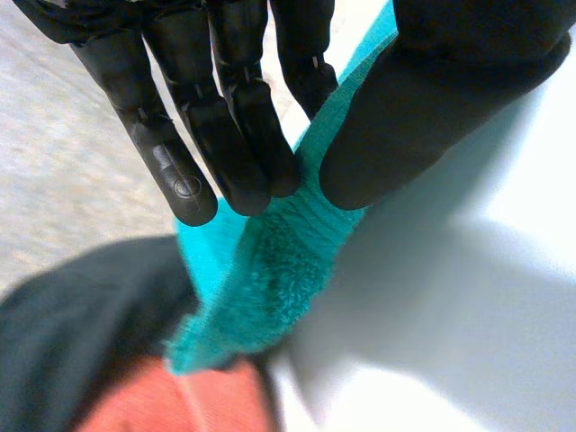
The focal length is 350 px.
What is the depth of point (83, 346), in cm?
18.9
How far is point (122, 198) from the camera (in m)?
0.585
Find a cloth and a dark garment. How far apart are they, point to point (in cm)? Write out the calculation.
Cloth: at (150, 400), depth ≈ 18.7 cm
Dark garment: at (76, 323), depth ≈ 20.1 cm
Difference in the image plane ≈ 6.1 cm
Depth difference = 20.1 - 18.7 = 1.4 cm
Straight-line distance = √(difference in the image plane² + depth difference²) = √(6.1² + 1.4²) = 6.3 cm
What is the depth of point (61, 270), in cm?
24.6
